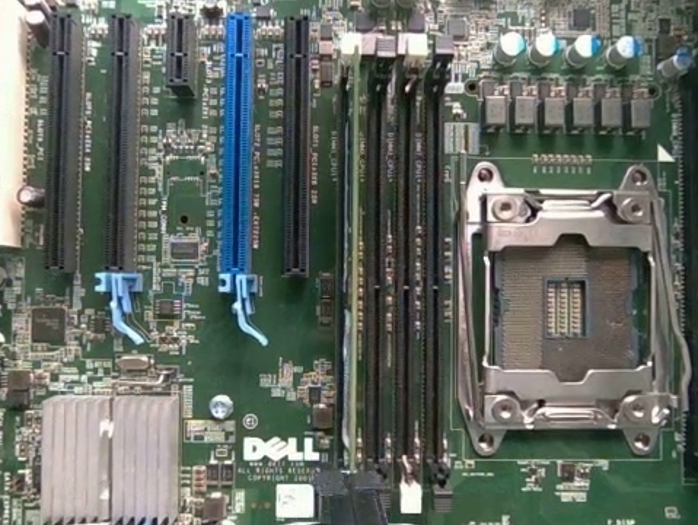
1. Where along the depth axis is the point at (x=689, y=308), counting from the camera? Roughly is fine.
The point at (x=689, y=308) sits about 21 cm away.
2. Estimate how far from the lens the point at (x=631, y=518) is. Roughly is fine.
21 cm.
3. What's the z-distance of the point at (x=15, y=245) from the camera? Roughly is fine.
Close to 19 cm.
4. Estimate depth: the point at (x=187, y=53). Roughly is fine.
The depth is 19 cm.
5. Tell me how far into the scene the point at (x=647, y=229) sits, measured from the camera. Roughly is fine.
Roughly 20 cm.
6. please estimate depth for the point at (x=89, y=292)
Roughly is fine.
Close to 20 cm.
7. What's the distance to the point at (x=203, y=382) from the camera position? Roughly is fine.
Estimated at 20 cm.
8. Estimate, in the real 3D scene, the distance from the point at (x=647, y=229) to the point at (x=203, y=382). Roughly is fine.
I get 16 cm.
